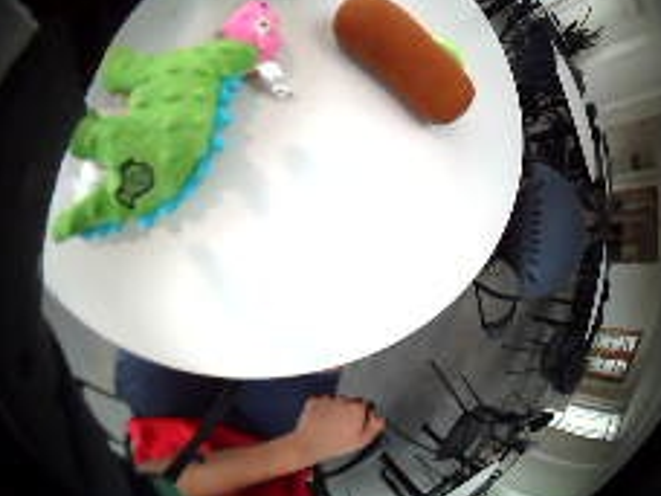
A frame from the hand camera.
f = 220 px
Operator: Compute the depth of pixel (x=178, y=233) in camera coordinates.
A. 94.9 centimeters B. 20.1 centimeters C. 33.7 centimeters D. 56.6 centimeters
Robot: B
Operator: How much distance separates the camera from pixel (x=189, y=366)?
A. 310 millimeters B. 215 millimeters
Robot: B
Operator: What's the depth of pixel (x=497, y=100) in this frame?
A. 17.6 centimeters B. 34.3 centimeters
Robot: B
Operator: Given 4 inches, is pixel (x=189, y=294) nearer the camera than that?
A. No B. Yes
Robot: A
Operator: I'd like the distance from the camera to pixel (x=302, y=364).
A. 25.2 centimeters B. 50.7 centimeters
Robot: A
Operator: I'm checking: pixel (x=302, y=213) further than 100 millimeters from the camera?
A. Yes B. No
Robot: A
